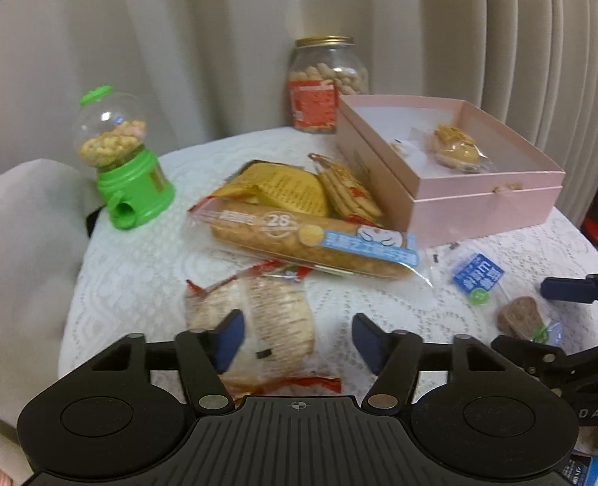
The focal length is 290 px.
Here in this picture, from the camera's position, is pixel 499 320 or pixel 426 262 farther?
pixel 426 262

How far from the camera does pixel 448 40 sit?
1.120ft

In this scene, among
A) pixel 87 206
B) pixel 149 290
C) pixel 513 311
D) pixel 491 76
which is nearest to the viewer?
pixel 513 311

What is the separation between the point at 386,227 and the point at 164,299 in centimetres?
18.3

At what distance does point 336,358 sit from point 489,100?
0.508m

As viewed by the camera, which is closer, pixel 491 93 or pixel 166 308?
pixel 166 308

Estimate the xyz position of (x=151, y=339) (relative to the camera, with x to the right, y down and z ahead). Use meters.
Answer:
(-0.104, 0.067, 0.174)

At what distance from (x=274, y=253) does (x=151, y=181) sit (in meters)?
0.163

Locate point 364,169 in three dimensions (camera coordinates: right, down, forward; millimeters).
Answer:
(65, -72, 269)

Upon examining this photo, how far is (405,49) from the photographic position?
37.2cm

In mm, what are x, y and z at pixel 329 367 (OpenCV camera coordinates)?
(18, 73, 156)

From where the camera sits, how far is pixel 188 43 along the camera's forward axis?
309 millimetres

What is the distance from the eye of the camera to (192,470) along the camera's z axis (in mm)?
37

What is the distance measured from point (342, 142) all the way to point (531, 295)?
26.3 cm

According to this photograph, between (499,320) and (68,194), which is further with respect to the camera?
(68,194)

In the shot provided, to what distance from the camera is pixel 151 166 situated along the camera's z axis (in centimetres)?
25.8

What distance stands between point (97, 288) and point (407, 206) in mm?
271

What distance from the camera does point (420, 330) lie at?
16.7 cm

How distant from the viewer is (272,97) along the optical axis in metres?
0.392

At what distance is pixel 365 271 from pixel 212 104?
14.15 inches

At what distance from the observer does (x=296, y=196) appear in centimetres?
23.6

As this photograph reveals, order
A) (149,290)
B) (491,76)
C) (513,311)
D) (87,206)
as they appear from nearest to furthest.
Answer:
(513,311)
(149,290)
(87,206)
(491,76)

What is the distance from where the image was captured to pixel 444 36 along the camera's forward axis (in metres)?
0.341
